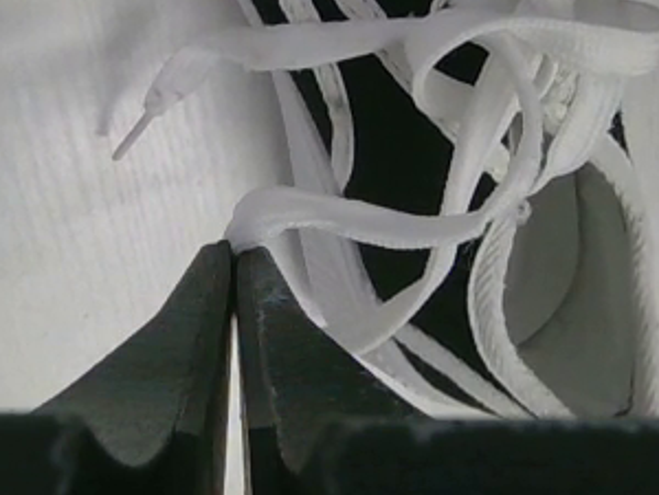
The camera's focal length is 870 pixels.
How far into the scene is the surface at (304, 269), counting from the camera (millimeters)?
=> Roughly 239 mm.
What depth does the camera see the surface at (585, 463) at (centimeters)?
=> Maybe 3.4 cm.
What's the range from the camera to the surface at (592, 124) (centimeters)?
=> Roughly 16.4 cm from the viewpoint.
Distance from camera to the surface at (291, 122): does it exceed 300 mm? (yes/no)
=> No
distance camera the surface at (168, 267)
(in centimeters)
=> That's 23.5 cm.
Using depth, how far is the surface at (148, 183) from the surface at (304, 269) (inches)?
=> About 1.9 in.
